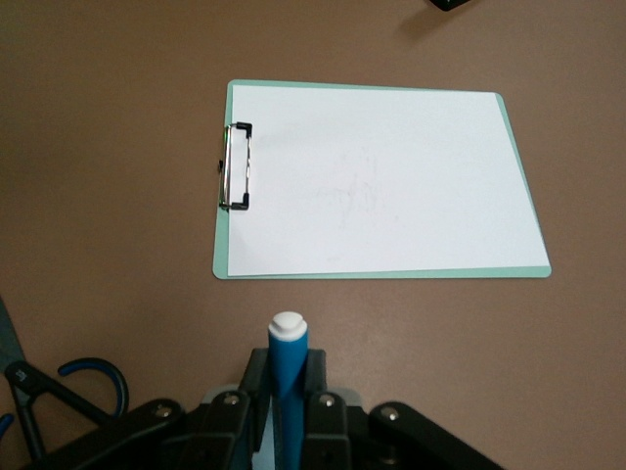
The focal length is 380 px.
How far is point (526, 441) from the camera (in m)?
0.293
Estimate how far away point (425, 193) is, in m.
0.372
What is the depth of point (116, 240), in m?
0.326
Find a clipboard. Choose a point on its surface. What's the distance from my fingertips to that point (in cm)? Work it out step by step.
Where the fingertips would meet: at (290, 374), depth ≈ 16.4 cm
Clipboard: at (535, 266), depth ≈ 35.3 cm
Forward = object depth - fingertip depth = 35.3 - 16.4 = 18.9 cm
Right of the fingertips ≈ 21.7 cm
Down from the fingertips ≈ -3.2 cm
Total distance = sqrt(forward^2 + right^2 + down^2) = sqrt(18.9^2 + 21.7^2 + (-3.2)^2) = 29.0 cm
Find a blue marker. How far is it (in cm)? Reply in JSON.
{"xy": [288, 328], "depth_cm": 14.1}
